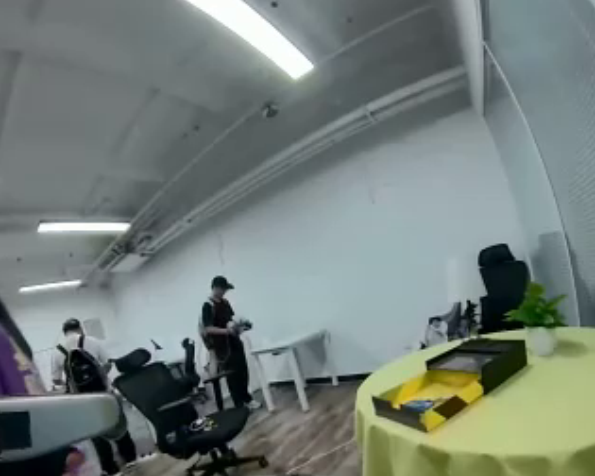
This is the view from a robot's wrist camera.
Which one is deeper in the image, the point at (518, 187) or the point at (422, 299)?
the point at (422, 299)

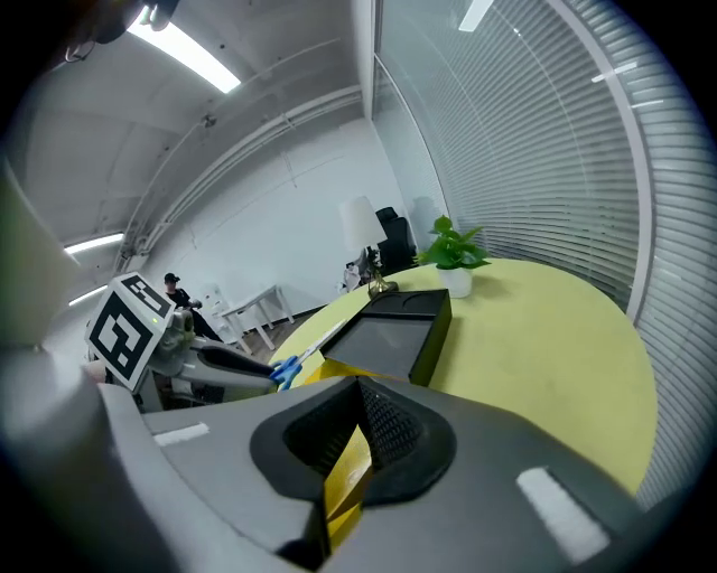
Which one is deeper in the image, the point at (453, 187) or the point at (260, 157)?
the point at (260, 157)

